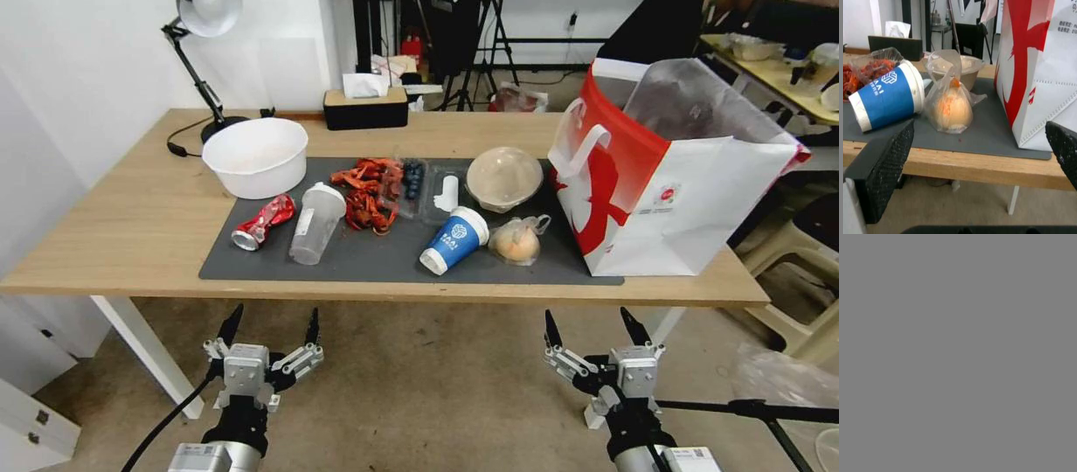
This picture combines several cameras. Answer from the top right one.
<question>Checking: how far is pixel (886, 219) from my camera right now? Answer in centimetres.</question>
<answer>106.3 cm</answer>
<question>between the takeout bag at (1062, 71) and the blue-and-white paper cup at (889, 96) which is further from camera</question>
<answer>the blue-and-white paper cup</answer>
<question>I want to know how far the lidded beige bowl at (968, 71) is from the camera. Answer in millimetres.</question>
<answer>410 mm</answer>
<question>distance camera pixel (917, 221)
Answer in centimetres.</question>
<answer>104.8 cm</answer>
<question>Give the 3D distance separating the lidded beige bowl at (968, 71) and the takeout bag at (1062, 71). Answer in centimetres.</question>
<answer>22.0 cm</answer>
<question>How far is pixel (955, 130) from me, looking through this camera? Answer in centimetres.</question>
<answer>32.2 cm</answer>
